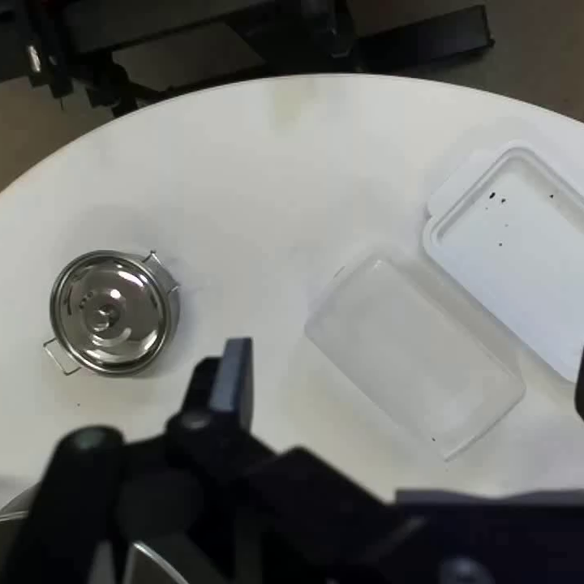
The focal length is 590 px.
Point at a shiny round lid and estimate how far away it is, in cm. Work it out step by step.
Position in the image: (115, 297)
Endpoints: (50, 312), (177, 312)
Span in pixels = 177 - 50 = 127 px
Actual span ≈ 9.6 cm
Distance = focal length · actual span / span in pixels = 590 · 9.6 / 127 = 44.6 cm
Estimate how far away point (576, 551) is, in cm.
8.7
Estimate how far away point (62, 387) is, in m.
0.522
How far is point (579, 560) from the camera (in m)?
0.086
